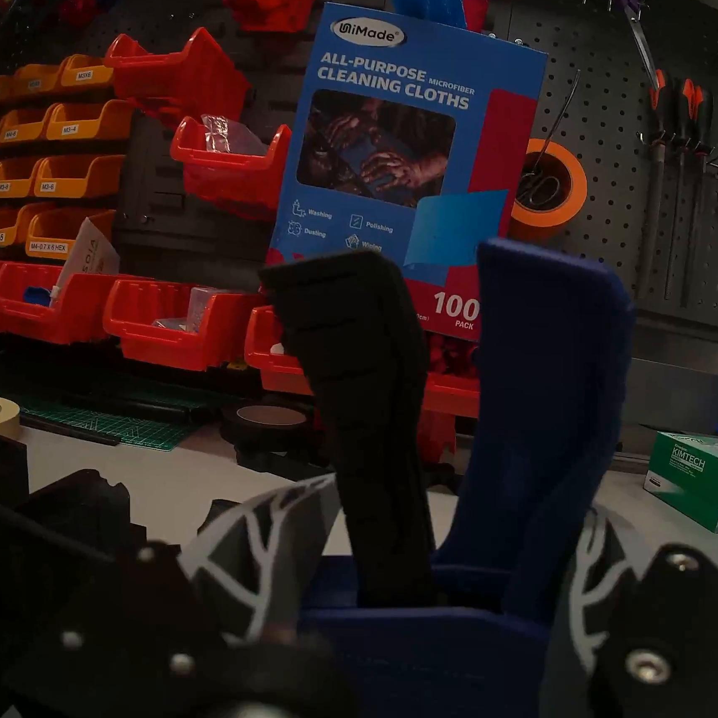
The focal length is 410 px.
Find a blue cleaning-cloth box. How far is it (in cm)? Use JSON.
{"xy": [404, 153], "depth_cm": 29.7}
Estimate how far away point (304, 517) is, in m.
0.105
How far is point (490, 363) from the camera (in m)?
0.085
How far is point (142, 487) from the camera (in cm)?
29.5
